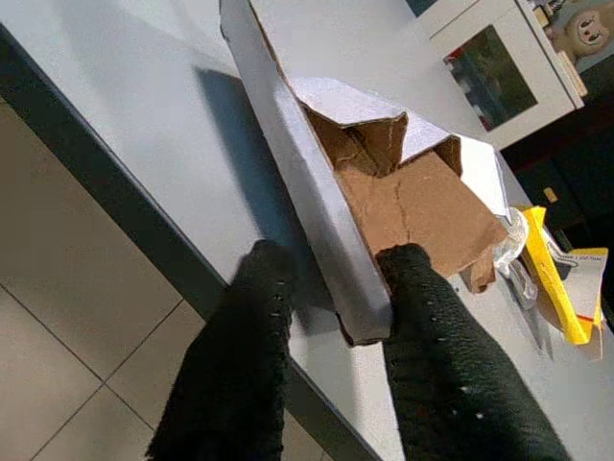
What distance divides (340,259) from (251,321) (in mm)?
30

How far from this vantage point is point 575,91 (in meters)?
0.91

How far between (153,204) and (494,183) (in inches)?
8.74

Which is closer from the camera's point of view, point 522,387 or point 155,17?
point 522,387

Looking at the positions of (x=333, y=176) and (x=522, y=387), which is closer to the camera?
(x=522, y=387)

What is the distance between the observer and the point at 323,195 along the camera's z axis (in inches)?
3.76

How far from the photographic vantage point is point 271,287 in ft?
0.25

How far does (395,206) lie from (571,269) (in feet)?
0.92

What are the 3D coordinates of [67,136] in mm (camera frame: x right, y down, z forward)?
(-67, -24, 107)

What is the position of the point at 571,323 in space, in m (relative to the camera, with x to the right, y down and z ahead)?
(0.192, 0.073, 0.288)

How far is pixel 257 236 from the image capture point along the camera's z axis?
0.393 ft

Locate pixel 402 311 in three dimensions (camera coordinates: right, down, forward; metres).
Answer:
(0.018, 0.017, 0.077)

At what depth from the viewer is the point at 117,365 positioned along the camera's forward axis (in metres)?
0.71

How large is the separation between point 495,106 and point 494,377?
1.07m

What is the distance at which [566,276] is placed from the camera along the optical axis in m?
0.34

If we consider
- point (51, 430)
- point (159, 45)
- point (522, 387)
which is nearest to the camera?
point (522, 387)

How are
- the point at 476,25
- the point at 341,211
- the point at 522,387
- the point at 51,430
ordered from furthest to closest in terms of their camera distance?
the point at 476,25, the point at 51,430, the point at 341,211, the point at 522,387

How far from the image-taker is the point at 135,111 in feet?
0.38

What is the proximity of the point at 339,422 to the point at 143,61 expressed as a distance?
0.13m

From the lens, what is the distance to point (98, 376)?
689mm

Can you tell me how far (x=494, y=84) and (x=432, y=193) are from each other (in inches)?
37.45

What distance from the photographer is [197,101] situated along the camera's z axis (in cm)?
13.5
